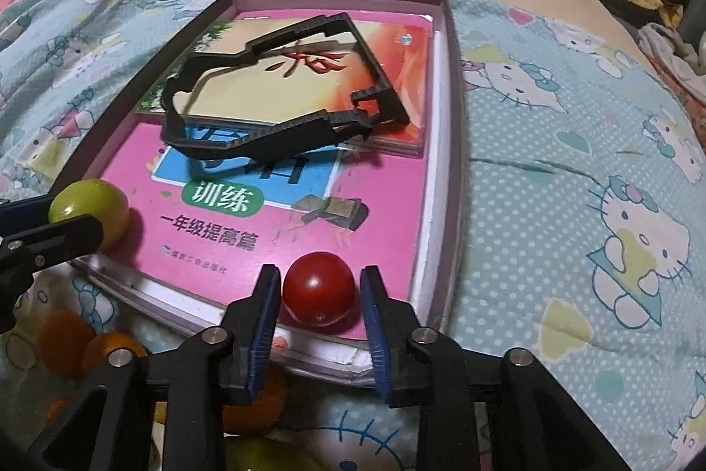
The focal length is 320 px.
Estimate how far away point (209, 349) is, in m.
0.068
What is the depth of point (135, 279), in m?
0.145
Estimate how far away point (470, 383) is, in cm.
6.0
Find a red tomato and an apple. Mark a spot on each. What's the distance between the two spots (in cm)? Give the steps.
Red tomato: at (320, 287), depth ≈ 10.6 cm
Apple: at (88, 208), depth ≈ 13.2 cm
Difference in the image plane ≈ 12.2 cm
Depth difference = 13.2 - 10.6 = 2.6 cm
Total distance = sqrt(difference in the image plane^2 + depth difference^2) = sqrt(12.2^2 + 2.6^2) = 12.5 cm
